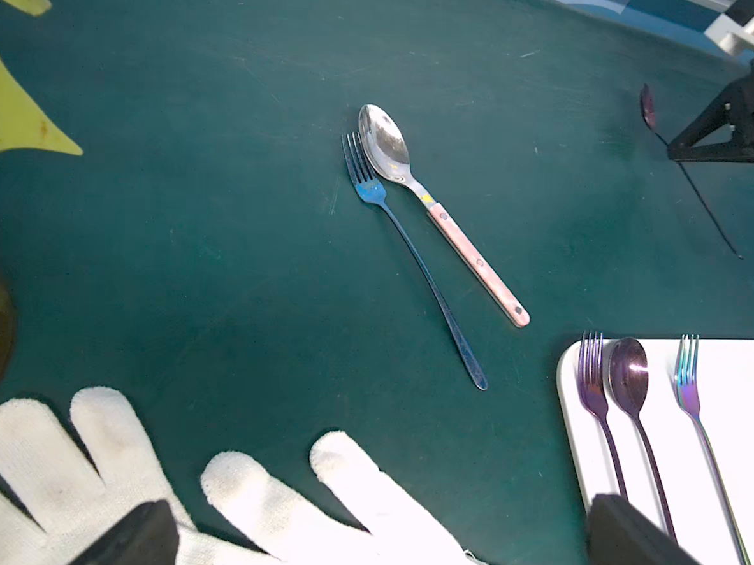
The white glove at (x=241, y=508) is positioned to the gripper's left.
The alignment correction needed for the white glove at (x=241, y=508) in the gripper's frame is 75 millimeters to the left and 128 millimeters down.
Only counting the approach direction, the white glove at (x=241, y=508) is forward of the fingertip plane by 84 millimeters.
